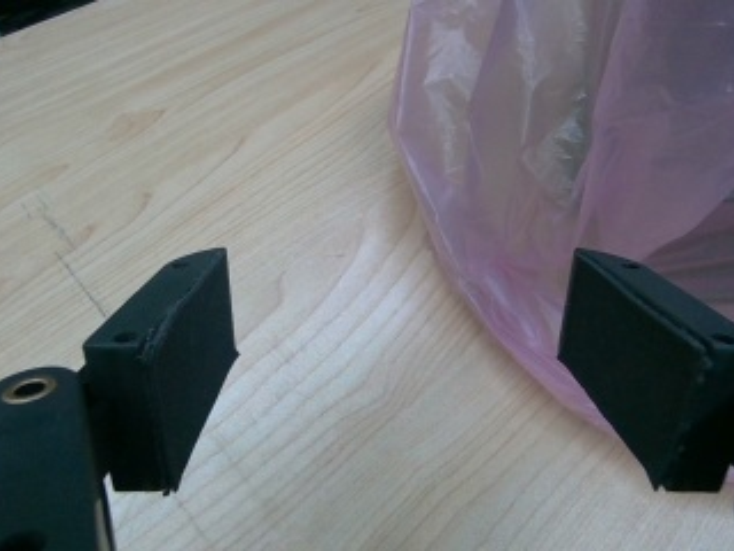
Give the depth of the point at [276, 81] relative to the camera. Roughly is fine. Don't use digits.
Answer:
thirty-three centimetres
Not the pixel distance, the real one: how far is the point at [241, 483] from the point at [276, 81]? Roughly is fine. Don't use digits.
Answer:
twenty-five centimetres
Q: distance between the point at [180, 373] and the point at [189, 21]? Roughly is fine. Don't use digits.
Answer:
thirty-eight centimetres
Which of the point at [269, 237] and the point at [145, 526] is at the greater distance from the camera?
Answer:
the point at [269, 237]
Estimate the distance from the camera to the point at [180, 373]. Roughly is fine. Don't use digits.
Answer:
eight centimetres
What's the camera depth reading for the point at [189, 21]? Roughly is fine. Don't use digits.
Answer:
thirty-eight centimetres
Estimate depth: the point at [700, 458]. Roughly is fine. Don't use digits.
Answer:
seven centimetres
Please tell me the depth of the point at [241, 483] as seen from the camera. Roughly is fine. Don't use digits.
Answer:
eighteen centimetres
